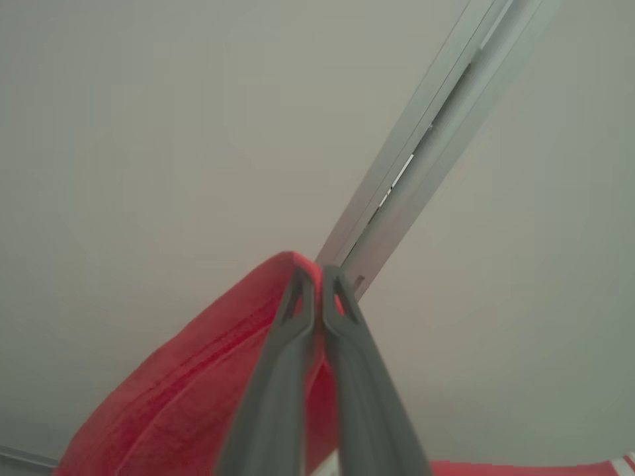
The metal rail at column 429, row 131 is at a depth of 29.3 centimeters.
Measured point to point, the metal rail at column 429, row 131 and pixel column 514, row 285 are 21.1 centimeters apart.
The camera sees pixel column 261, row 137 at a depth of 26.5 centimeters.
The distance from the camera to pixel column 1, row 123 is 23.8 centimeters.
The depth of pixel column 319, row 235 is 31.0 centimeters.
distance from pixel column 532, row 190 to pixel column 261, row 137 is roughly 27.1 centimeters
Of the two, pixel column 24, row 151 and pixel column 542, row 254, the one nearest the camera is pixel column 24, row 151.
